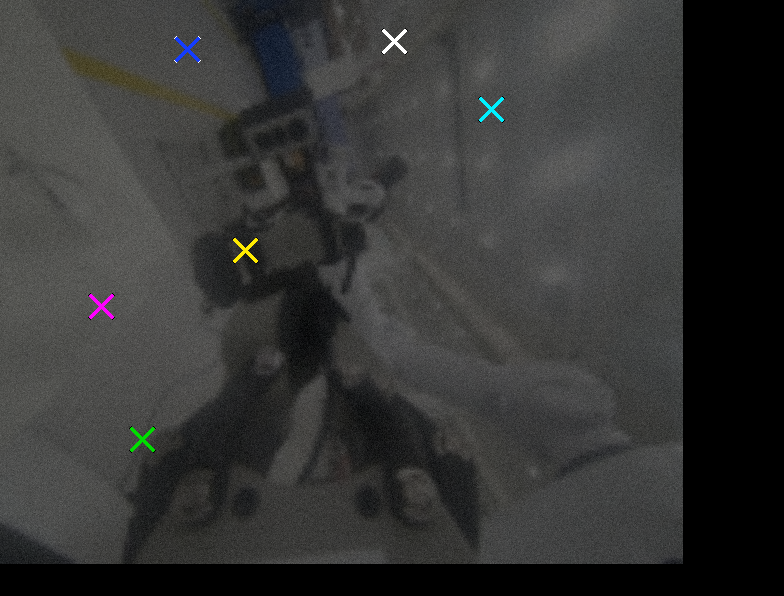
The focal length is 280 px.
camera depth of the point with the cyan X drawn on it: 15.4 ft
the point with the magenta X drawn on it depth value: 1.1 ft
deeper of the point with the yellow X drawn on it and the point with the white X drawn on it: The point with the white X drawn on it
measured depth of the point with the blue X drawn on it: 9.0 ft
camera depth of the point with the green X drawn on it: 3.4 ft
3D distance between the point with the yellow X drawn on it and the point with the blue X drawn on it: 11.8 ft
